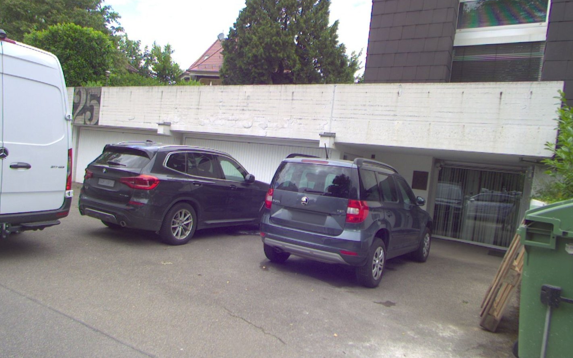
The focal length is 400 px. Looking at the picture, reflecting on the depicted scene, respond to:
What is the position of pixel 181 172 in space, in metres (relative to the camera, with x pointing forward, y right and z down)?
(6.66, -1.78, -0.10)

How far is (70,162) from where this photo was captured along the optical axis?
17.8ft

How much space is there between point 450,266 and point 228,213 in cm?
424

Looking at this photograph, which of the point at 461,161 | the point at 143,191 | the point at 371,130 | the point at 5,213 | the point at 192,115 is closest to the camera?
the point at 5,213

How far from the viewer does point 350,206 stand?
5.09m

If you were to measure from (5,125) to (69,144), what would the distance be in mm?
848

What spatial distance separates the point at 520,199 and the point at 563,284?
329 inches

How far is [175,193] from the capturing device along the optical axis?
20.9 feet

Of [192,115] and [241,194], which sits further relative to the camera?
[192,115]

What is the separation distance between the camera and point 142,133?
44.0 feet

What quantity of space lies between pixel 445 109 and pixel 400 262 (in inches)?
126

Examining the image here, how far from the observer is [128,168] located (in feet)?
19.9

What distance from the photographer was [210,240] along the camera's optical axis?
7281 millimetres

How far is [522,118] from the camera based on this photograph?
758cm

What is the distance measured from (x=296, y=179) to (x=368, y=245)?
1535 mm

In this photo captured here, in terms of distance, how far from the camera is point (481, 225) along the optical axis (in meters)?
10.5

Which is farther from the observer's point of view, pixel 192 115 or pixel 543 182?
pixel 192 115

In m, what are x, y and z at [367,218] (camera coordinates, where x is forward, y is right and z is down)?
(5.07, 1.02, 0.49)

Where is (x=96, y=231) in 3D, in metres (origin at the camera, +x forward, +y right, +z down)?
(6.95, -3.39, 0.91)

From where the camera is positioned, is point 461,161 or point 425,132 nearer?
point 425,132

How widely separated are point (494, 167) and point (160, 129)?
365 inches

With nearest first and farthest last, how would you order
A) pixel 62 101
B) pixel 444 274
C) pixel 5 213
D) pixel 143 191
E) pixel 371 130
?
pixel 5 213
pixel 62 101
pixel 143 191
pixel 444 274
pixel 371 130

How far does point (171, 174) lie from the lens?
6562mm
